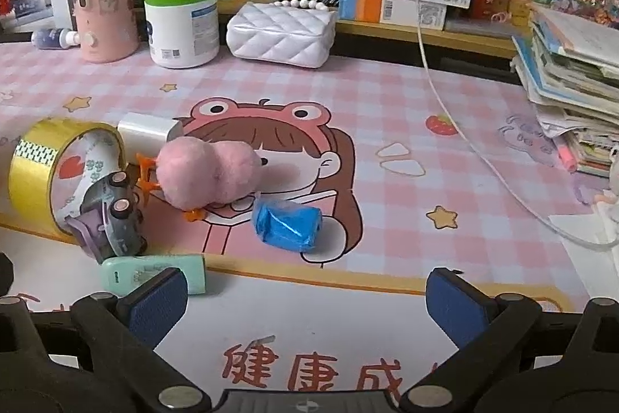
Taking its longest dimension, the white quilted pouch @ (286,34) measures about 0.130 m.
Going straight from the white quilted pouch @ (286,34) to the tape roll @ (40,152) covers 0.319 m.
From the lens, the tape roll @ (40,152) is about 0.242 m away.
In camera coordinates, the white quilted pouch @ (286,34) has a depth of 0.479 m.
